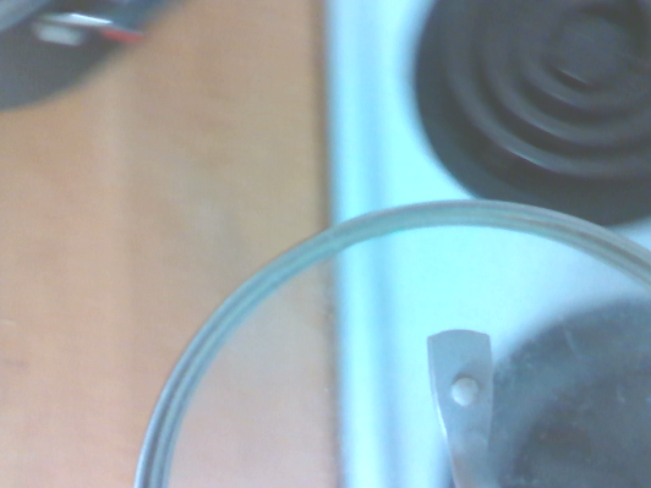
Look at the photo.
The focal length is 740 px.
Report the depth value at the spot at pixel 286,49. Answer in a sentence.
From the lens, the spot at pixel 286,49 is about 37.6cm away.
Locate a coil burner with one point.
573,66
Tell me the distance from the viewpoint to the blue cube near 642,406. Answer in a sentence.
I don't see any blue cube in this image.
